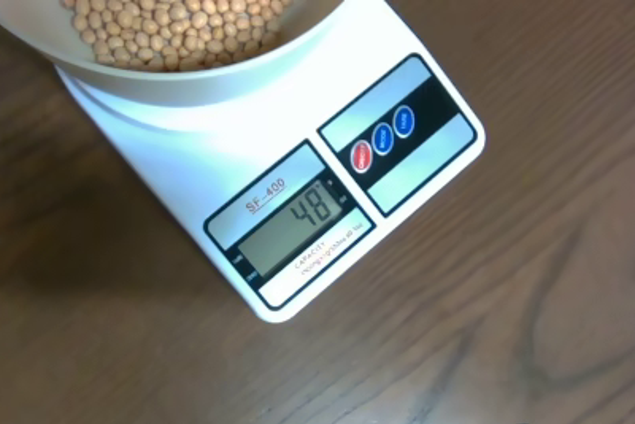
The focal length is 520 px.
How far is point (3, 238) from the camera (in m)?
0.259
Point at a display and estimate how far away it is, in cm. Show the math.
Pixel: (302, 219)
Edge pixels: (250, 261), (331, 195)
Apparent size = √((331 - 250)² + (261 - 195)²) = 104 px
Actual size ≈ 5.2 cm
Depth = focal length × actual size / apparent size = 520 × 5.2 / 104 = 26.0 cm
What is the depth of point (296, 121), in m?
0.252
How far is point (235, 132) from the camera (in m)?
0.249
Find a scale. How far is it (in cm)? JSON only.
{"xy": [291, 169], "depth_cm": 25.2}
